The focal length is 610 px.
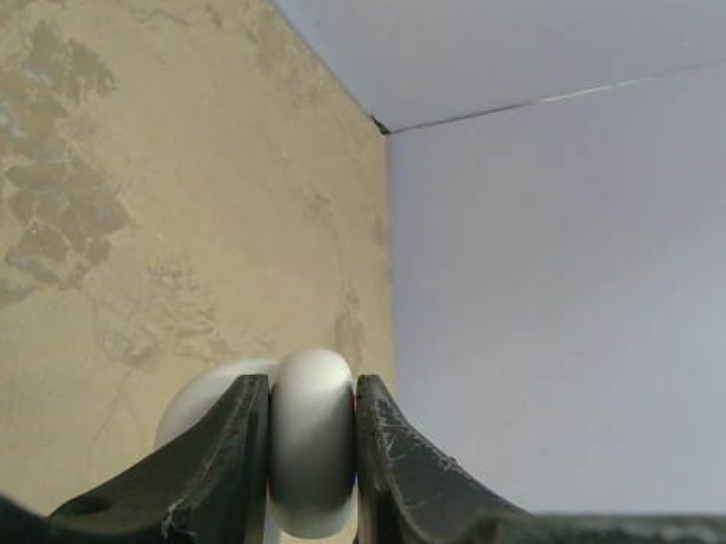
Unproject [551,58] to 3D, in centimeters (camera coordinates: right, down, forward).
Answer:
(22.9, -26.0, 75.3)

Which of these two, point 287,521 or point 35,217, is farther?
point 35,217

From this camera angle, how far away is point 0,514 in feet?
0.109

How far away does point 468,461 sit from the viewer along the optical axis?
2.495 ft

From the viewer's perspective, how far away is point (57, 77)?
332 mm

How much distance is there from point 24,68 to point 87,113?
0.043 metres

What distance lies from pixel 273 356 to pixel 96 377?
19.6 centimetres

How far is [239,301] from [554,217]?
0.482 metres

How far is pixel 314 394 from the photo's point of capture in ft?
0.440

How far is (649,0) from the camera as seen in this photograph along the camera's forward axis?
2.162ft

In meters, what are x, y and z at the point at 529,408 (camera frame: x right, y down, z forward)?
(0.204, 0.168, 0.750)

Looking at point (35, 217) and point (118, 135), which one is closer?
point (35, 217)

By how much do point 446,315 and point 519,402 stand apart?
14.5 centimetres

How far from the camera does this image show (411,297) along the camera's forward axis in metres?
0.838

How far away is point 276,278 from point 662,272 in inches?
18.83

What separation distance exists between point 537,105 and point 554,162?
0.089 metres

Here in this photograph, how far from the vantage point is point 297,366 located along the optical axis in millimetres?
140

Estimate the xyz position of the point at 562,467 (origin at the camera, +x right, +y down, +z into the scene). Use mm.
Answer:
(235, 232, 720)

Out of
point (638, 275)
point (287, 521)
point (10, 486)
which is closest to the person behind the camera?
point (287, 521)

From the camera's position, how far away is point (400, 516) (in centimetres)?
6.6

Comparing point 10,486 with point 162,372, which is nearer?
point 10,486

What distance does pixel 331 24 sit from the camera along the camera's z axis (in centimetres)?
67.0

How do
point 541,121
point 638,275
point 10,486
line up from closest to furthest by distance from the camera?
point 10,486 → point 638,275 → point 541,121
